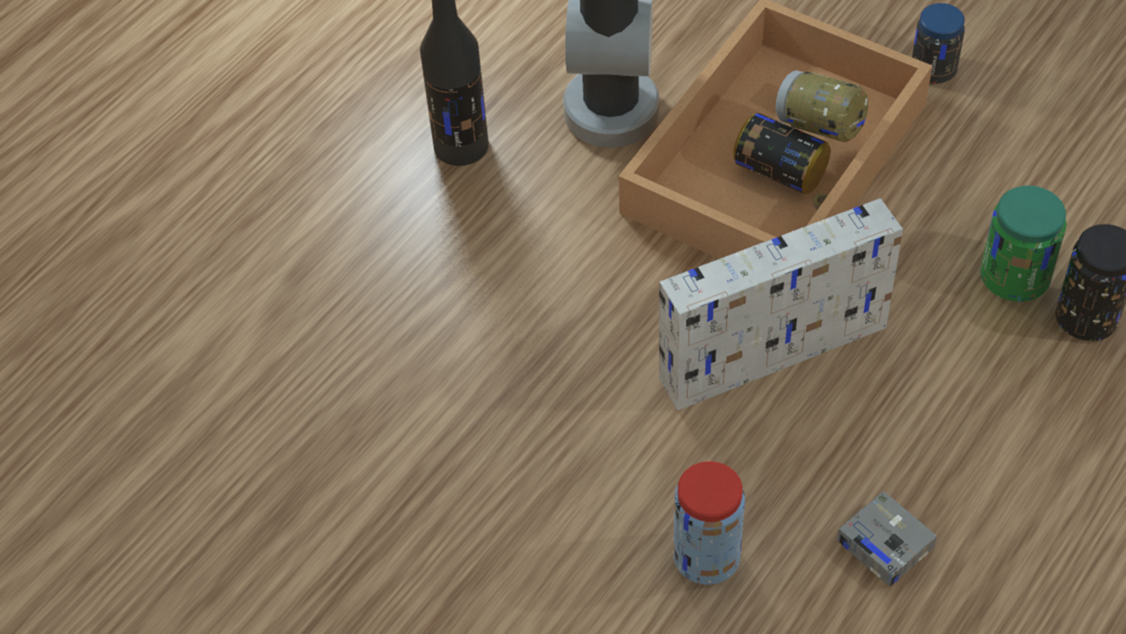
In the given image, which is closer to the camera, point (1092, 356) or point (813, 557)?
point (813, 557)

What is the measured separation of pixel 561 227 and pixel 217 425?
20.39 inches

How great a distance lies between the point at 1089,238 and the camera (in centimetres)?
220.8

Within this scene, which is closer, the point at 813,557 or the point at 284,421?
the point at 813,557

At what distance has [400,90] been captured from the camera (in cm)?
259.6

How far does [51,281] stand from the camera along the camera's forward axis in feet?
7.925

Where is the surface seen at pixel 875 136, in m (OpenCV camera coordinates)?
(0.407, -0.235, 2.410)

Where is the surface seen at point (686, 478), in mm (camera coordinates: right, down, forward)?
(135, 176, 2020)

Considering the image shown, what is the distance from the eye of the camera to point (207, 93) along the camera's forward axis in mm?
2607

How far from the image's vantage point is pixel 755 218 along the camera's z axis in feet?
7.969

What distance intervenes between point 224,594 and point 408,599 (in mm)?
212

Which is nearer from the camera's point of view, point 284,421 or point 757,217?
point 284,421

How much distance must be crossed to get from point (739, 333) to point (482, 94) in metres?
0.511

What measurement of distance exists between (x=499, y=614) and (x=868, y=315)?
587 millimetres

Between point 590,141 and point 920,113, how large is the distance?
0.453 metres

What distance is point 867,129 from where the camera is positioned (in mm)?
2515

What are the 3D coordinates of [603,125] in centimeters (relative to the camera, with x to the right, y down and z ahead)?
(5.5, -25.8, 249.5)

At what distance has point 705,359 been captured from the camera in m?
2.194

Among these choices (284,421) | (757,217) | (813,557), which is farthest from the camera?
(757,217)

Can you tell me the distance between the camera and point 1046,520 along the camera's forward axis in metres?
2.145

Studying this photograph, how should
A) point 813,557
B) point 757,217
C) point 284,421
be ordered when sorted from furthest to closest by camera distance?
point 757,217 > point 284,421 > point 813,557

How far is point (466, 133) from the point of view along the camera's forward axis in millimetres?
2458

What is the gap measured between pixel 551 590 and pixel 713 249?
52.4 cm
